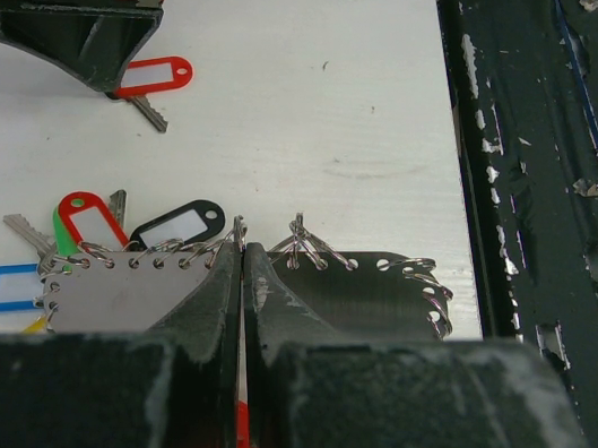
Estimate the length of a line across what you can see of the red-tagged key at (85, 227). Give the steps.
Physical size: about 2.1 cm
Edges: (71, 237), (109, 212)
Size in pixels = sqrt((109 - 71)^2 + (237 - 212)^2) = 45 px
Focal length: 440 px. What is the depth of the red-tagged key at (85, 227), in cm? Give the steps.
Distance = focal length * physical size / size in pixels = 440 * 2.1 / 45 = 20.5 cm
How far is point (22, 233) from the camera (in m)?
0.218
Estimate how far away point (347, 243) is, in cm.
21.4
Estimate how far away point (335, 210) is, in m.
0.221
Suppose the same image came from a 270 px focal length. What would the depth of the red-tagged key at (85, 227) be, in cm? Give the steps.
Distance = focal length * physical size / size in pixels = 270 * 2.1 / 45 = 12.6 cm
